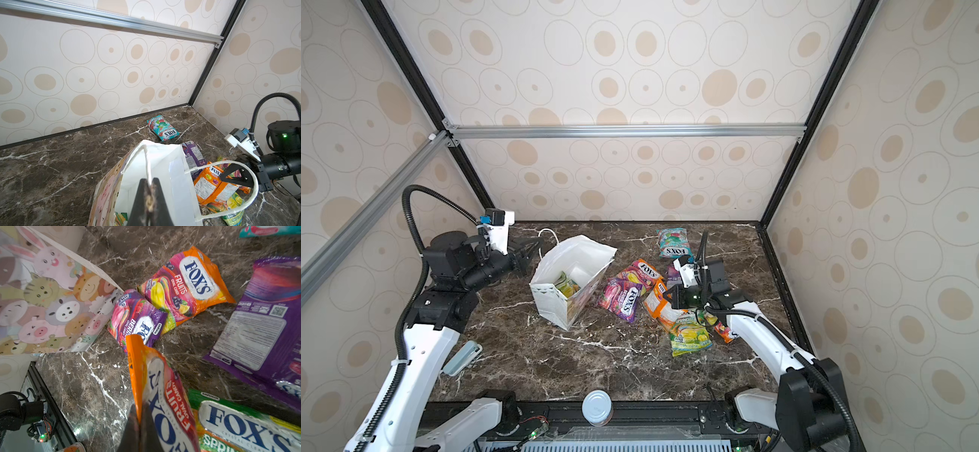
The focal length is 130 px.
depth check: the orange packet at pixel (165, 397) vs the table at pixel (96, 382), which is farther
the table

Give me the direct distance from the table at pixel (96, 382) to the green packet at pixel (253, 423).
12.4 inches

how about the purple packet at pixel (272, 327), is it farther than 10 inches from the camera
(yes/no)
no

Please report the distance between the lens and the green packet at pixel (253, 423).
6.1 inches

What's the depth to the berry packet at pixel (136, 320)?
9.4 inches

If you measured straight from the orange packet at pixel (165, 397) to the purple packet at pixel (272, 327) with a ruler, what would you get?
6.1 inches

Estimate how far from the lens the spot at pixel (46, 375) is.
19.2 inches

